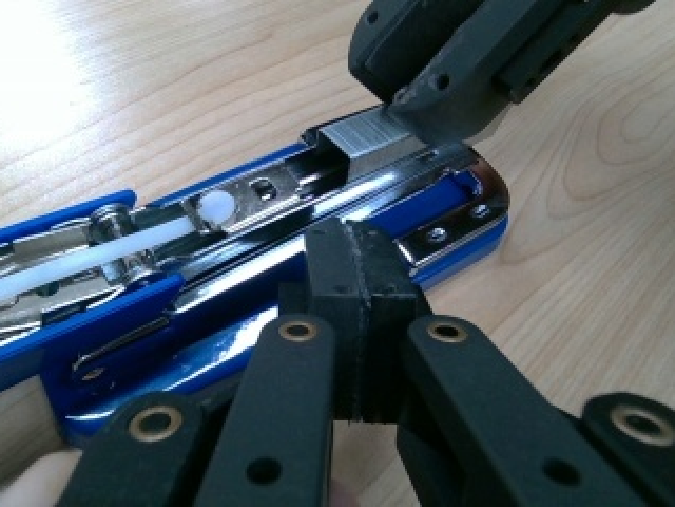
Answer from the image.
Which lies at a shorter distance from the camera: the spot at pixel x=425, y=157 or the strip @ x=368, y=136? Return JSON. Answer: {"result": "strip @ x=368, y=136"}
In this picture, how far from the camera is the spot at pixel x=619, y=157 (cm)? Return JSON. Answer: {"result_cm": 19.2}
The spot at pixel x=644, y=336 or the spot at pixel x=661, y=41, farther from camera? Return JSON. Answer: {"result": "spot at pixel x=661, y=41"}
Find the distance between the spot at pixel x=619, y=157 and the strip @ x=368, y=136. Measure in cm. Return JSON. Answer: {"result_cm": 13.4}
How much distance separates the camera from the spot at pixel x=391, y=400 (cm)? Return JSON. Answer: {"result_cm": 8.0}
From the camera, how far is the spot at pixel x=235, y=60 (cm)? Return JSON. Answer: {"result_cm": 17.2}
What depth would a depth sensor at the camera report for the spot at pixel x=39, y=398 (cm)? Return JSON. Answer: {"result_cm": 9.4}
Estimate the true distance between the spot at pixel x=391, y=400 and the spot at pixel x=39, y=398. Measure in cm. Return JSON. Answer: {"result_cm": 7.7}
